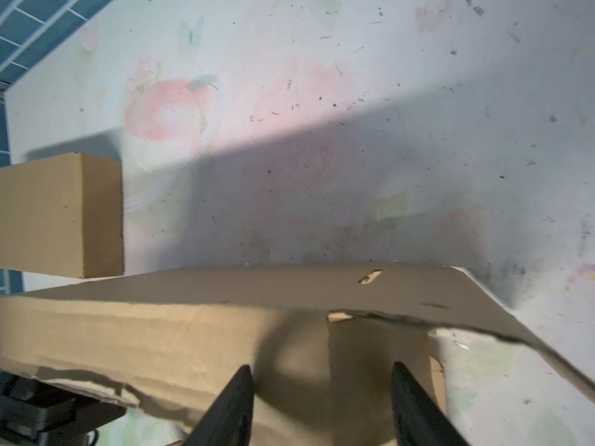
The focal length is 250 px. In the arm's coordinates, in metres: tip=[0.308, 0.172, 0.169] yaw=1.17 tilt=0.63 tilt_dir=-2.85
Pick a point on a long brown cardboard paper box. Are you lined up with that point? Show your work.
Long brown cardboard paper box: at (97, 335)
Going straight down, the gripper lands at: (315, 377)
Offset right in the picture ≈ -0.129 m
Offset up in the picture ≈ -0.003 m
Picture right, in the arm's axes = (cos(yaw), sin(yaw)) = (cos(1.17), sin(1.17)) = (0.390, 0.921)
Picture up, in the arm's axes = (-sin(yaw), cos(yaw)) = (-0.921, 0.390)
Move = offset right * picture right + offset up * picture up = -0.129 * (0.390, 0.921) + (-0.003) * (-0.921, 0.390) = (-0.048, -0.120) m
Target = tip + move = (0.308, 0.172) + (-0.048, -0.120) = (0.260, 0.052) m
Length of the move = sqrt((-0.048)^2 + (-0.120)^2) = 0.129 m
Lined up (within 0.02 m)? 0.129 >= 0.02, so no
